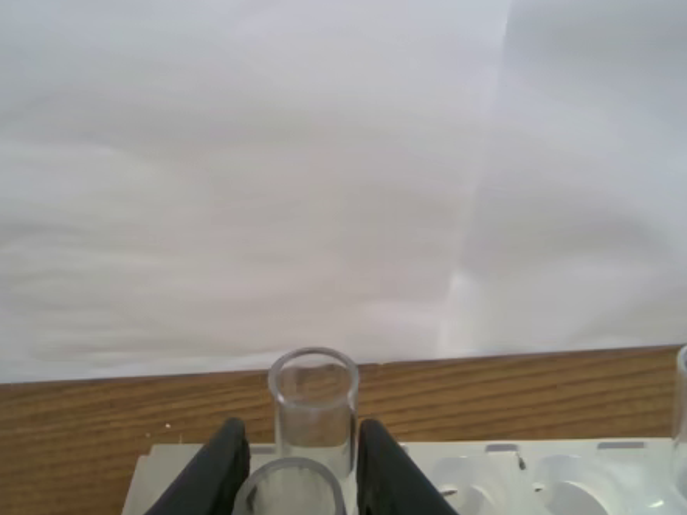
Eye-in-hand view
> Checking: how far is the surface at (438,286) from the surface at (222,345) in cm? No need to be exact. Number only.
12
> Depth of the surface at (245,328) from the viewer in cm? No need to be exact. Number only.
26
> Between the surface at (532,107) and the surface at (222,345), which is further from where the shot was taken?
surface at (222,345)
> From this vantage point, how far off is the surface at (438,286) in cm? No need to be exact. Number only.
26
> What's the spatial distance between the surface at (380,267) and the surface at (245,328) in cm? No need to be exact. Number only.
8
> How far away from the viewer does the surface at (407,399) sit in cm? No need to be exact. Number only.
26
